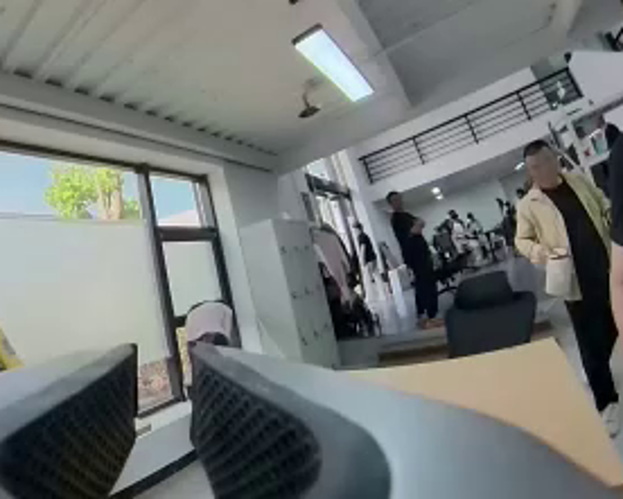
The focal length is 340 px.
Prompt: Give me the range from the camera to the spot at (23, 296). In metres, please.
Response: Roughly 1.738m.

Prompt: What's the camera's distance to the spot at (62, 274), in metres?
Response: Approximately 2.034m.

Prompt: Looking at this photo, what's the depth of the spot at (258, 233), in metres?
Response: I'd say 3.488m.

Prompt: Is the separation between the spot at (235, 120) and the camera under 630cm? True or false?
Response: True

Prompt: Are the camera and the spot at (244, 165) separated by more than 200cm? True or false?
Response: True

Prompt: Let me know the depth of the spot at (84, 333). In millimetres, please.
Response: Looks like 2151mm.

